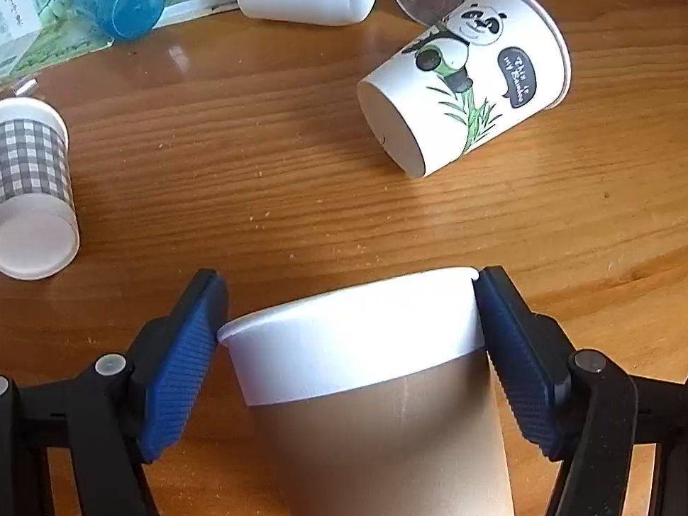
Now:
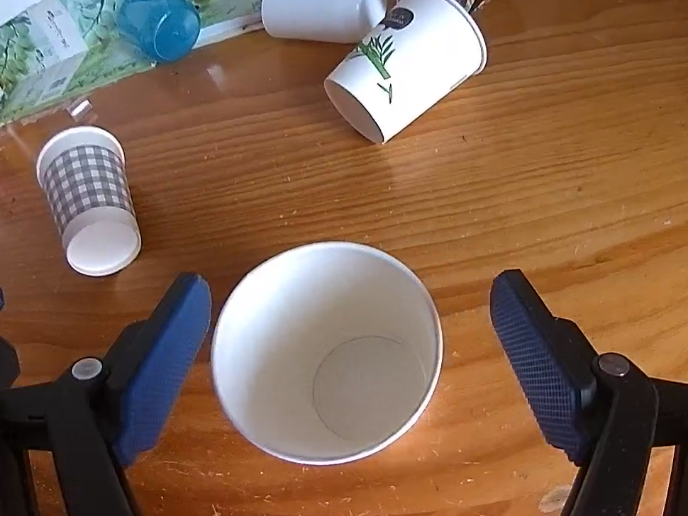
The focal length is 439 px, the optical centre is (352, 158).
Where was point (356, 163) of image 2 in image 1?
[344, 158]
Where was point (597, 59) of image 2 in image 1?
[609, 60]
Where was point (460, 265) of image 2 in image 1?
hidden
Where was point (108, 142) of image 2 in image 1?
[51, 119]
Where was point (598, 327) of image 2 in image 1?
[641, 352]
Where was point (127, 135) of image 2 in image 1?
[74, 118]
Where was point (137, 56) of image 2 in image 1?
[93, 34]
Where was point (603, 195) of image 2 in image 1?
[632, 203]
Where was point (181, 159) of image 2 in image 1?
[133, 146]
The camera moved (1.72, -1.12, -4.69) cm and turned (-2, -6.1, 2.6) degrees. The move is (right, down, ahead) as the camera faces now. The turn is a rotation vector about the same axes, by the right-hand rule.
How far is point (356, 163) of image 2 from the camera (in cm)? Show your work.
In image 1: (344, 158)
Lens distortion: small
Corrected for the turn = (344, 158) rotated by (2, 6.1, -2.6) degrees = (390, 142)
Parallax in x = 390 - 356 = 34 px
Pixels from centre = 390 - 352 = 38 px
Depth = (focal length × move right - pixels from centre × move ahead) / parallax = (439 × 1.72 - 38 × (-4.69)) / 34 = (755.08 - (-178.22)) / 34 = 933.3 / 34 = 27.4 cm
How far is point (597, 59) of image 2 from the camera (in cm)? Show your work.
In image 1: (609, 60)
Lens distortion: too large to triangulate
Depth ≈ 28.1 cm
